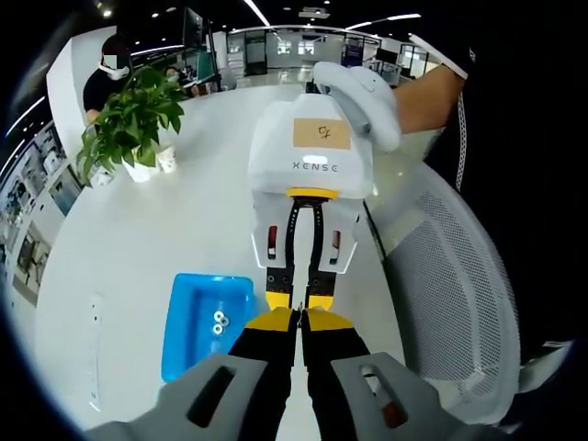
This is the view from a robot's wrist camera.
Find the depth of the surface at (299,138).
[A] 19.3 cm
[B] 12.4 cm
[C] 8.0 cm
[C] 8.0 cm
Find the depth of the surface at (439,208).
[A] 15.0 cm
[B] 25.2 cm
[B] 25.2 cm
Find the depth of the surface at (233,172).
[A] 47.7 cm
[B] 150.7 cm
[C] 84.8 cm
[A] 47.7 cm
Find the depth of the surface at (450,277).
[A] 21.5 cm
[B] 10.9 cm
[A] 21.5 cm
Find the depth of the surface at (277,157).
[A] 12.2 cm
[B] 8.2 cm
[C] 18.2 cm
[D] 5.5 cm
[B] 8.2 cm
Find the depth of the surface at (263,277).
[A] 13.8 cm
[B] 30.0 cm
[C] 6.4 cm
[B] 30.0 cm
